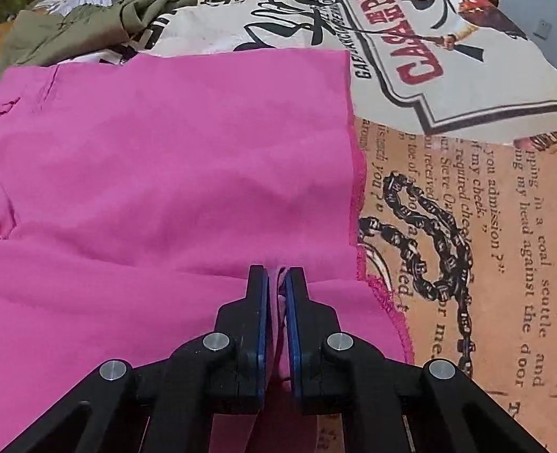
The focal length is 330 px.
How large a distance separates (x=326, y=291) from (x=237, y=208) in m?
0.06

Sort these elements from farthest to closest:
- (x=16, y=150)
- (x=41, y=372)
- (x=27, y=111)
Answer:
(x=27, y=111) → (x=16, y=150) → (x=41, y=372)

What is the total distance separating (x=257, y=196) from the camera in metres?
0.15

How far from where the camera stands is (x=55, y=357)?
0.338 ft

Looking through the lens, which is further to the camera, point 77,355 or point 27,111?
point 27,111

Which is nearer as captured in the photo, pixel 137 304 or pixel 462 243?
pixel 137 304

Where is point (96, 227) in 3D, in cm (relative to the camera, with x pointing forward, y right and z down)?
(13.7, -8.5, 0.2)

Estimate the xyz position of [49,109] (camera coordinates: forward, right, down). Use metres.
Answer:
(0.190, -0.172, -0.084)

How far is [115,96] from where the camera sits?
199 millimetres

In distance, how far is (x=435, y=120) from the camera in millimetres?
202

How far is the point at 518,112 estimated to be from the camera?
0.607ft

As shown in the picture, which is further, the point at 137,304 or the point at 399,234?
the point at 399,234

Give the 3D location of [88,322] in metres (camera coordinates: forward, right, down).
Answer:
(0.113, -0.076, 0.040)

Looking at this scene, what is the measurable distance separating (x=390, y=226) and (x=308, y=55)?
137mm

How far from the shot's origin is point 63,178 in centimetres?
15.4

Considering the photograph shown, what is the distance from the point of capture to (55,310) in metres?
0.11

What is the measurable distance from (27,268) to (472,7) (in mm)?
416

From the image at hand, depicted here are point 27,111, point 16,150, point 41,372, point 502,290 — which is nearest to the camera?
point 41,372

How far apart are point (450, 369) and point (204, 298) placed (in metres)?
0.09

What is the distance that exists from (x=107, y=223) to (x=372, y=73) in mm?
210

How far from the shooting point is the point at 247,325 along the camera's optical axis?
8.6cm

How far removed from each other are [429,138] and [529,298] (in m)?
0.12

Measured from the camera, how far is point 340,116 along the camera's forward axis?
18.6 cm
